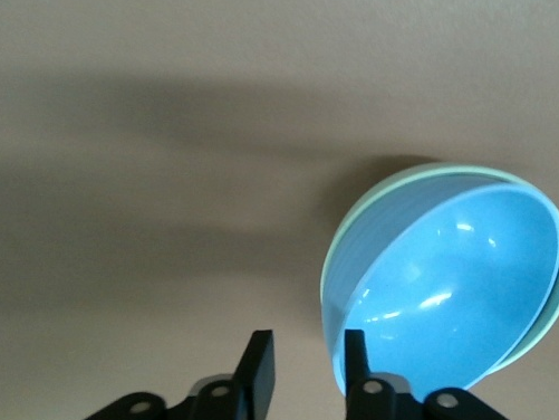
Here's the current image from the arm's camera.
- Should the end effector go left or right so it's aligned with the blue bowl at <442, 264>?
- right
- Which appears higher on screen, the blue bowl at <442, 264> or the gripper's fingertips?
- the blue bowl at <442, 264>
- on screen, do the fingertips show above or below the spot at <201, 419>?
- above
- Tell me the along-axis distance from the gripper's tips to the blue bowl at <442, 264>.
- 9.5 cm
